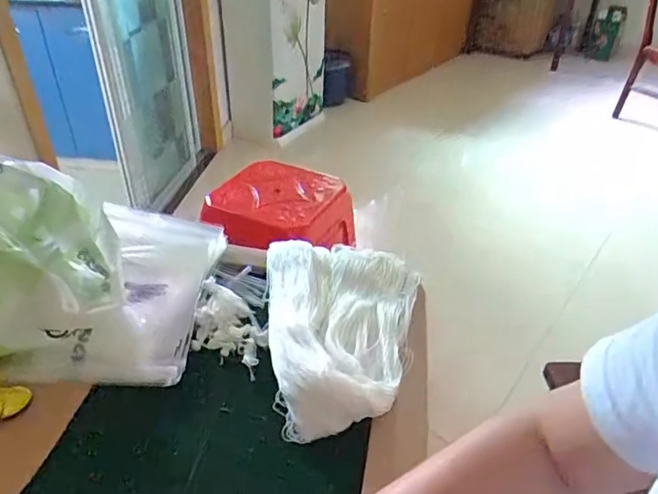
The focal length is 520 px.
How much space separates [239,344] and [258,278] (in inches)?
5.09

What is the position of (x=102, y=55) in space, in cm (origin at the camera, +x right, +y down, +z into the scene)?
(-92.0, -77.7, 209.5)

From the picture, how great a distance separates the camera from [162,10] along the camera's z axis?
94.14 inches

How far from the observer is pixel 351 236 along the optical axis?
148.8 cm

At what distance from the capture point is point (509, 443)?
390 millimetres

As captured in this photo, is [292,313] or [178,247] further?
[178,247]

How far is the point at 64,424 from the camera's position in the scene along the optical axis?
0.518m

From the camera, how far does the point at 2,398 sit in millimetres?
538

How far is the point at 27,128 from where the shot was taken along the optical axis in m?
1.519

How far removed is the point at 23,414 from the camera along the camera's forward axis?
0.526m

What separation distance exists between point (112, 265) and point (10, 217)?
0.176 meters

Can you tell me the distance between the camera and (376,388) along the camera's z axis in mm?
522

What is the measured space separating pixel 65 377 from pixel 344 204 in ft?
2.987

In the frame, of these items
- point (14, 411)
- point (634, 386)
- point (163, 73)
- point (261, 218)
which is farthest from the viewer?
point (163, 73)

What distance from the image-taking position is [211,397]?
1.801 ft

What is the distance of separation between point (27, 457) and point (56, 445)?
0.086 feet

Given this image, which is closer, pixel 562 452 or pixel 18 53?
pixel 562 452

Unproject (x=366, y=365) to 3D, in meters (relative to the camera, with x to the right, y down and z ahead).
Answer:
(0.038, 0.123, 0.548)

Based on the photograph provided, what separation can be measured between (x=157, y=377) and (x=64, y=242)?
0.221 m

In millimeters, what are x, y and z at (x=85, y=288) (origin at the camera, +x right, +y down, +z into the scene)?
(-316, 53, 664)

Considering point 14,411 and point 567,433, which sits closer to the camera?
point 567,433

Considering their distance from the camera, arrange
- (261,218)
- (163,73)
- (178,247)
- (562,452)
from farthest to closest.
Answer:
(163,73) → (261,218) → (178,247) → (562,452)

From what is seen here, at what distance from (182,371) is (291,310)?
137 mm
